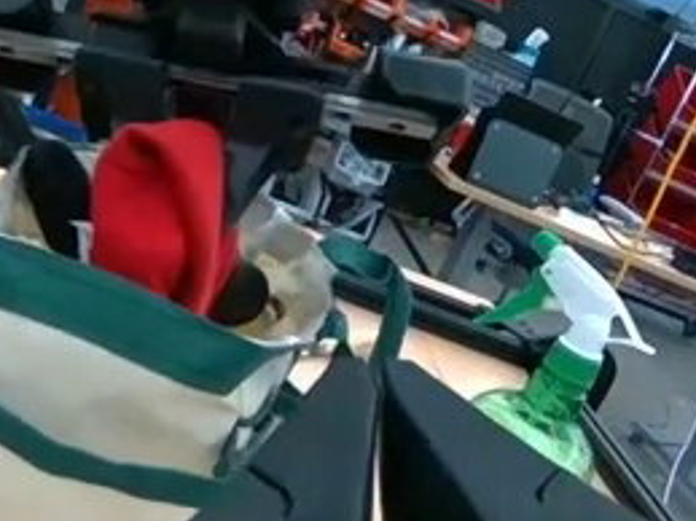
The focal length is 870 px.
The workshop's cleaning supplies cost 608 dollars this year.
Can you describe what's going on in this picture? A dark two-fingered gripper points toward a light-coloured surface, with a cream and green bag holding some red fabric on the left and a bottle on the right. Behind them is a cluttered workspace with desks, chairs and assorted equipment.
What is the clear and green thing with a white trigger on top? A spray bottle
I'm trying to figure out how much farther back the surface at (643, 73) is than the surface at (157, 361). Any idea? 440.9 centimetres.
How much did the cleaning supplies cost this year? The cleaning supplies cost 608 dollars this year.
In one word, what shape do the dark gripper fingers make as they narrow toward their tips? Triangular
